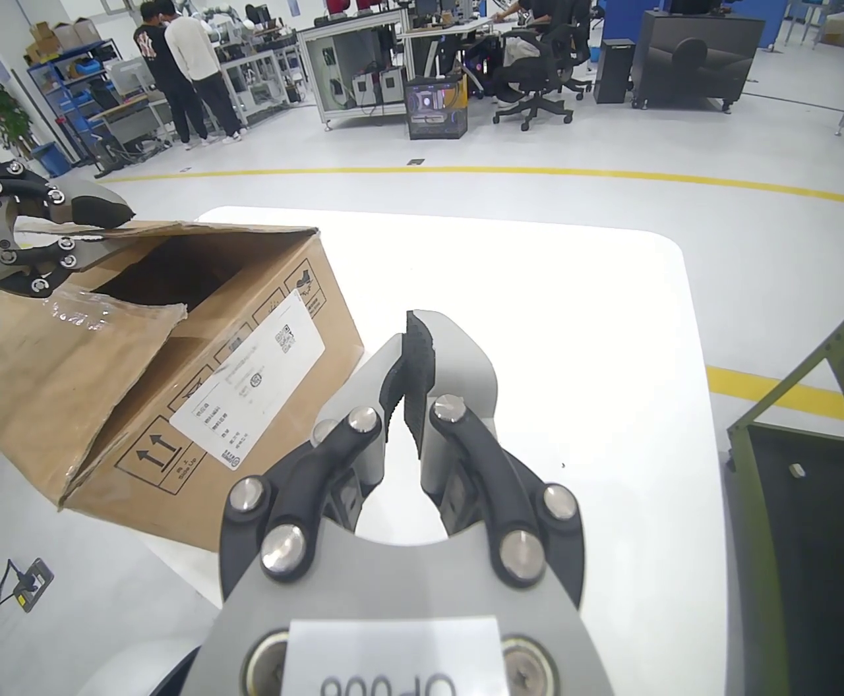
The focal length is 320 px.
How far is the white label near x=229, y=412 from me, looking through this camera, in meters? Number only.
0.216
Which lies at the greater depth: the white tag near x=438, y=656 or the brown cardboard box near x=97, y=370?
brown cardboard box
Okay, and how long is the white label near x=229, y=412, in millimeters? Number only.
124
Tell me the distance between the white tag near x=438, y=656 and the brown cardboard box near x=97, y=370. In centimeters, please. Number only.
21.6
